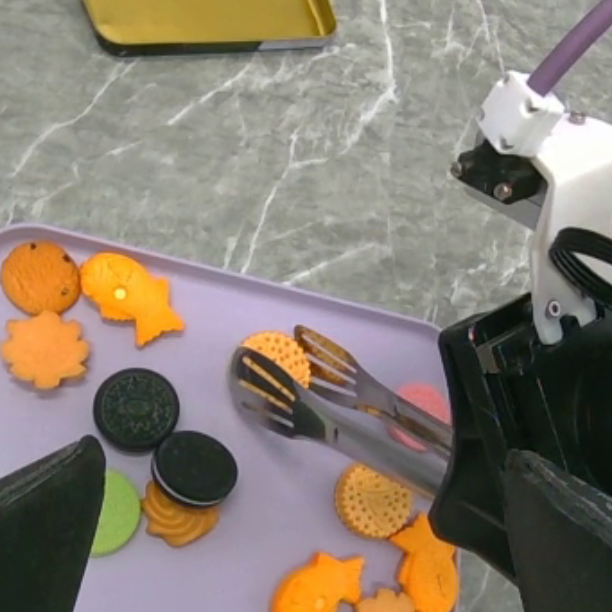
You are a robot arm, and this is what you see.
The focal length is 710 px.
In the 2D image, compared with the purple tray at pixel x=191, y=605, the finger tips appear higher.
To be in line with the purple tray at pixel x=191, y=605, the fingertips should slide 6.9 cm left.
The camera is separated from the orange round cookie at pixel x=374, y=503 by 42.1 cm.
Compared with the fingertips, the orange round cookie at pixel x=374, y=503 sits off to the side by 3.1 cm right.
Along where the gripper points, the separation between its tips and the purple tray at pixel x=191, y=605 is 6.3 cm.
